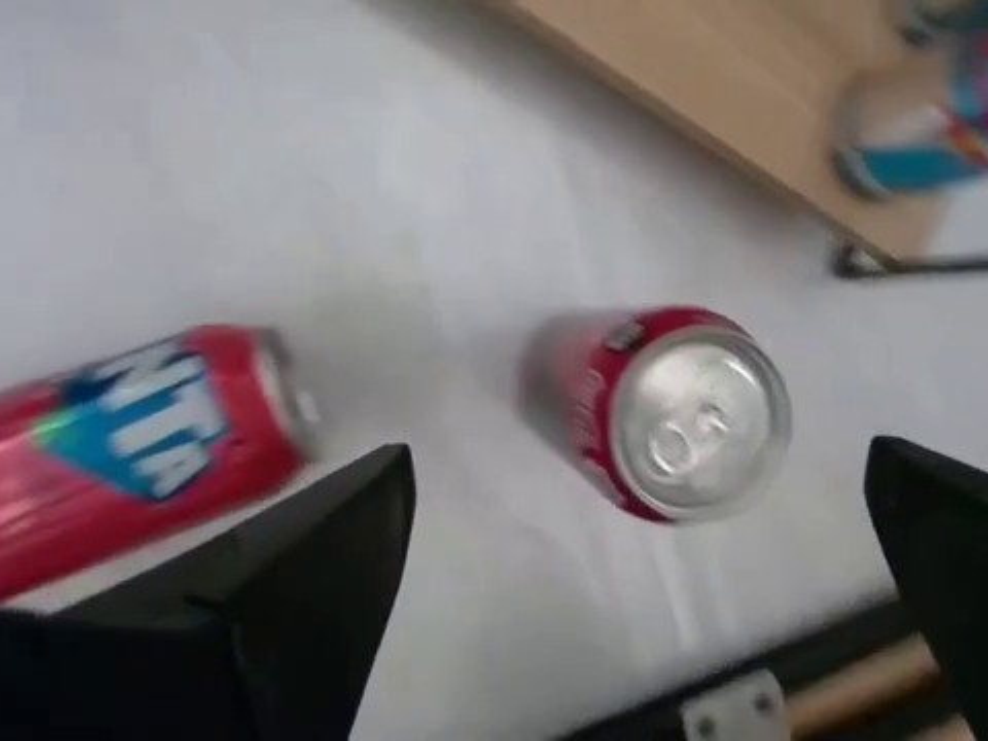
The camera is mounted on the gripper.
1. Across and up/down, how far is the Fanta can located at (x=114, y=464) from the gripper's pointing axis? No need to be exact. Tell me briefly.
It's 15 centimeters left and 4 centimeters down.
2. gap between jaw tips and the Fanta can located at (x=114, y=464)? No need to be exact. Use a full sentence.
From the fingertips, the distance to the Fanta can located at (x=114, y=464) comes to 18 centimeters.
